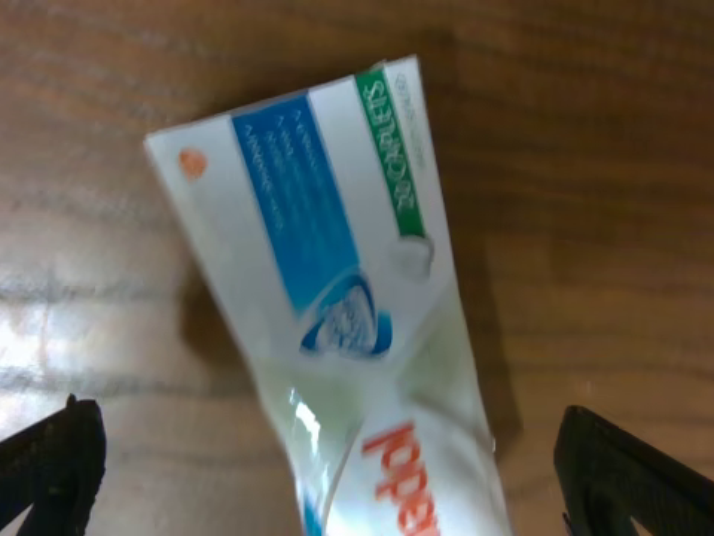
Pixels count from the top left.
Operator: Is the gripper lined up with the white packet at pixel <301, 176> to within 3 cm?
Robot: nope
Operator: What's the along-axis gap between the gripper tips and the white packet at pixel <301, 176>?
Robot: around 1.2 cm
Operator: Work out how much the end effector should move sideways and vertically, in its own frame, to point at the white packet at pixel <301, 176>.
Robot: left by 0.5 cm / up by 5.0 cm
